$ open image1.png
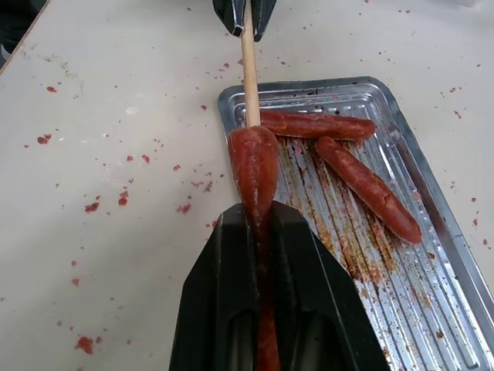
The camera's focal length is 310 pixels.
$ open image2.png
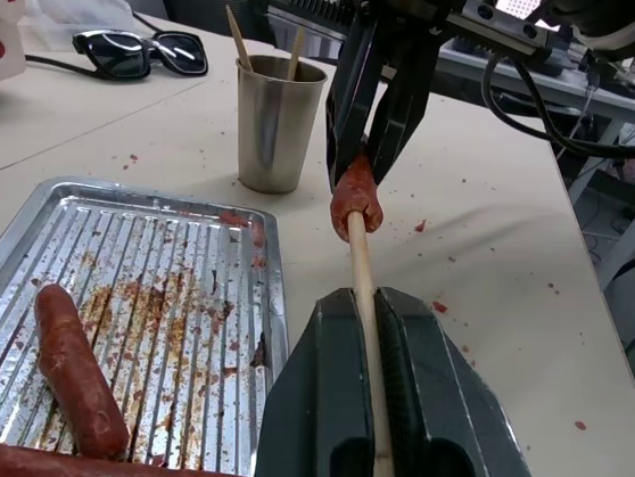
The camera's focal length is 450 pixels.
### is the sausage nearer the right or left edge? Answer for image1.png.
right

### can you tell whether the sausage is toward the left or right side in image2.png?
left

